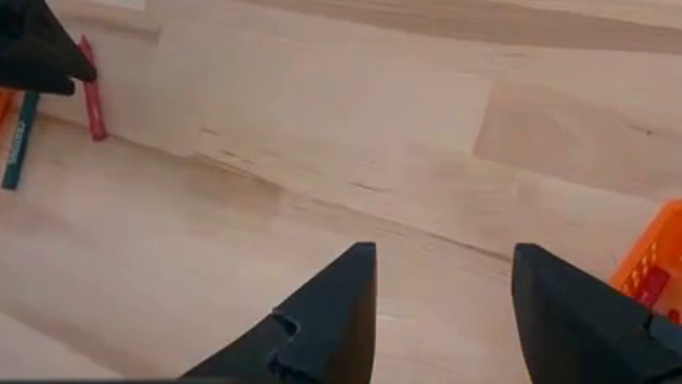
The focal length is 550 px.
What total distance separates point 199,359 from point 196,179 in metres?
0.110

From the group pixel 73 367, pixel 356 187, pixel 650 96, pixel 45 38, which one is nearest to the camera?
pixel 650 96

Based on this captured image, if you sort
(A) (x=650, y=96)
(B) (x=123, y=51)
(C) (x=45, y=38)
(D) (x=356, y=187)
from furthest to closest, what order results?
(B) (x=123, y=51) → (C) (x=45, y=38) → (D) (x=356, y=187) → (A) (x=650, y=96)

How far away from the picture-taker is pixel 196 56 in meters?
0.386

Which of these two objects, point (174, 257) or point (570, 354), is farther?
point (174, 257)

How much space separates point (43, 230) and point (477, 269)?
11.94 inches

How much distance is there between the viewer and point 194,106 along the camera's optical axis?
0.377 meters

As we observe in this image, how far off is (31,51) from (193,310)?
0.181 meters

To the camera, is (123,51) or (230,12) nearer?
(230,12)

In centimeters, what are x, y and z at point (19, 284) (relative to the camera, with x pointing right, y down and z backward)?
(-21.9, 6.3, -40.4)

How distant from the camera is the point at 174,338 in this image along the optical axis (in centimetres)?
34.4

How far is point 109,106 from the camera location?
0.408 m

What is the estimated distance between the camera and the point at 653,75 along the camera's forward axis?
0.866ft

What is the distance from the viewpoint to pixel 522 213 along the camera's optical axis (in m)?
0.277

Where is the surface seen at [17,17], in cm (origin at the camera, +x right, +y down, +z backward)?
(-17.0, -9.3, -30.7)

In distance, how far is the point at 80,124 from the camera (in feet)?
1.361

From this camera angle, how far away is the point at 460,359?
0.902ft

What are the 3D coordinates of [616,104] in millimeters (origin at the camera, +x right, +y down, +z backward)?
(143, -45, -269)

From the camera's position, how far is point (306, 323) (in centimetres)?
7.2

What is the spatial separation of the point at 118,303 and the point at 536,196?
0.873ft

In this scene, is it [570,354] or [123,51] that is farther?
[123,51]

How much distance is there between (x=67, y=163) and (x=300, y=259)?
20.1 centimetres

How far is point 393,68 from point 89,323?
0.827ft
